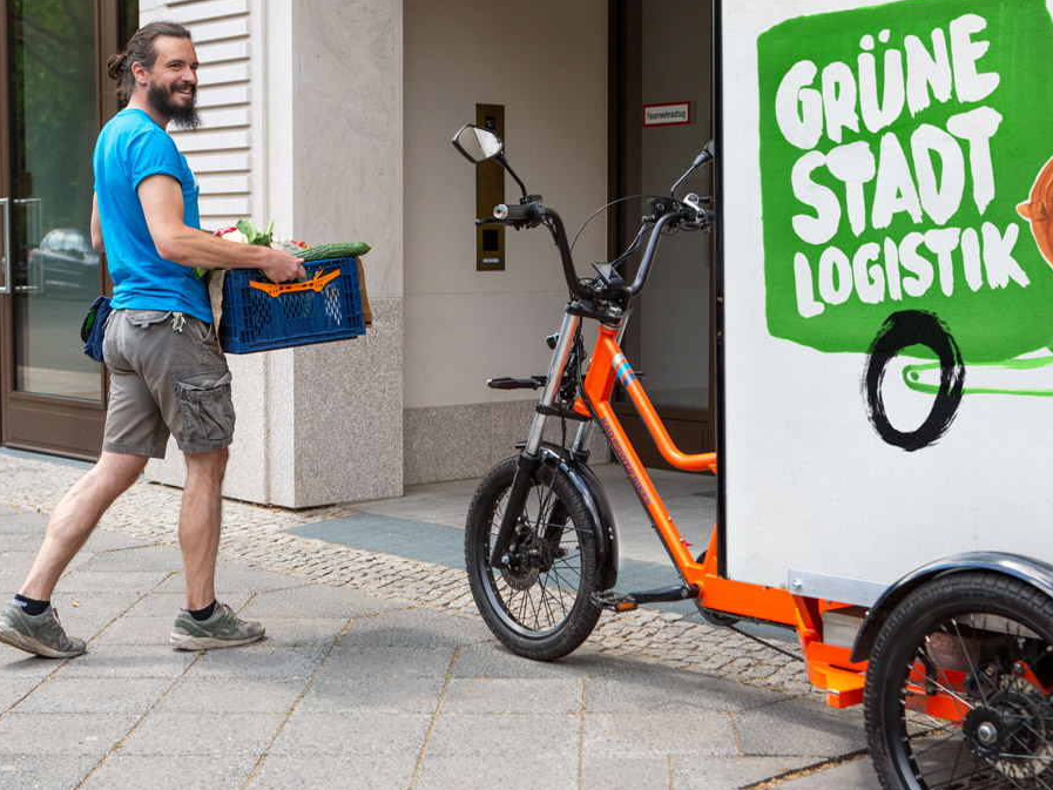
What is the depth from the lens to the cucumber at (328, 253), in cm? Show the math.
Edges: (294, 254), (370, 246)
True size across the view ≈ 25.0 cm
Apparent size = √((370 − 294)² + (254 − 246)²) = 76 px
Focal length ≈ 1520 px
Distance = focal length × true size / apparent size = 1520 × 25.0 / 76 = 500.0 cm
